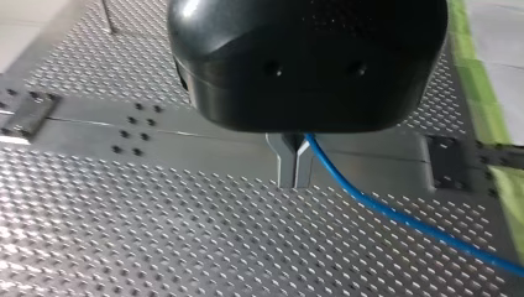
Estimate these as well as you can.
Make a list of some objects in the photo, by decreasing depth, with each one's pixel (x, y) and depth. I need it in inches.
1. metal plate: [135, 63]; 26.2 in
2. green tape: [487, 115]; 24.0 in
3. metal plate: [125, 115]; 23.0 in
4. metal plate: [33, 109]; 22.9 in
5. metal plate: [396, 144]; 22.3 in
6. black metal bracket: [511, 156]; 22.1 in
7. metal plate: [146, 146]; 21.5 in
8. black metal bracket: [449, 168]; 21.1 in
9. metal plate: [72, 225]; 18.2 in

